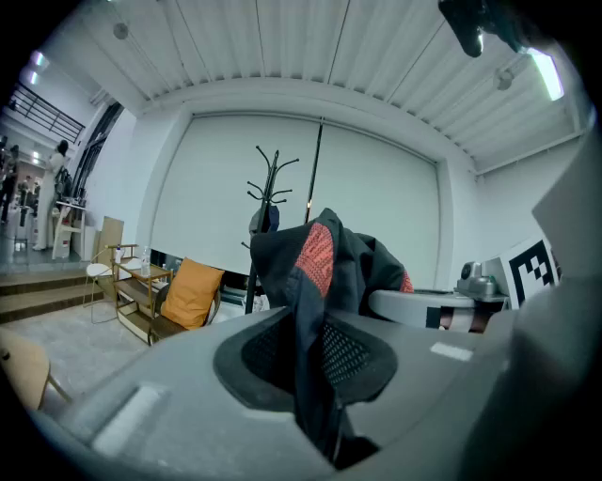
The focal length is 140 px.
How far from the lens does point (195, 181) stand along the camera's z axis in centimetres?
125.8

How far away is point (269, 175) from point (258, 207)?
1.468 ft

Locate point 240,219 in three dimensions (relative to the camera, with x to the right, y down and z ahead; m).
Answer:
(-0.571, -0.181, 1.264)

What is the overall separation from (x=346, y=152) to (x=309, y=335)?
170.5 centimetres

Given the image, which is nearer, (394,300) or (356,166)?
(394,300)

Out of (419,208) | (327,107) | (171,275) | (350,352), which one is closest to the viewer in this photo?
(350,352)

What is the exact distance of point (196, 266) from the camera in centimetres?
101.1

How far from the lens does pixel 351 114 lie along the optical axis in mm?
1240

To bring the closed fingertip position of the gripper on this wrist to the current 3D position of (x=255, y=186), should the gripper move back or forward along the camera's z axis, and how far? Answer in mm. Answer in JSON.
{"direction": "forward", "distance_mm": 846}

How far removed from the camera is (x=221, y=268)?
4.003ft

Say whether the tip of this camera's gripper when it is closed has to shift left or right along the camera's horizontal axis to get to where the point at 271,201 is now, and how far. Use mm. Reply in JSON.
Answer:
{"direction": "left", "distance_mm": 204}

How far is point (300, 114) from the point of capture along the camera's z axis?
1.339 m

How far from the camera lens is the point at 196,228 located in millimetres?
1231

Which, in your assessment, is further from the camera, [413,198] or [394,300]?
[413,198]

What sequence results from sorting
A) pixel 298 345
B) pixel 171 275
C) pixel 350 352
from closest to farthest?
pixel 350 352
pixel 298 345
pixel 171 275

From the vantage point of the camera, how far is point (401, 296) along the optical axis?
3.98 inches

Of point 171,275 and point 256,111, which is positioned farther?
point 256,111

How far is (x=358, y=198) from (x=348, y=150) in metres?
0.574

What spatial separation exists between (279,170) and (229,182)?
20.31 inches

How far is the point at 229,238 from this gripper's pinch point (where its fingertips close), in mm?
1323

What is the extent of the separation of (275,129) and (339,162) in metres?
0.811

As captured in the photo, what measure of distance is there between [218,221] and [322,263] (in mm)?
1424

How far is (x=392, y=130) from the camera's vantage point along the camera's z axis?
50.03 inches

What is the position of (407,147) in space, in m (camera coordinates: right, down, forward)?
(1.392, -1.189, 1.407)

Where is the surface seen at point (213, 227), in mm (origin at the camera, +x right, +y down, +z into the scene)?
(-843, -104, 1243)

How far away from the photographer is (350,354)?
63 millimetres

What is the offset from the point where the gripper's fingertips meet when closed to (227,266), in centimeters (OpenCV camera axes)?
(-70.0, 20.7, 111.5)
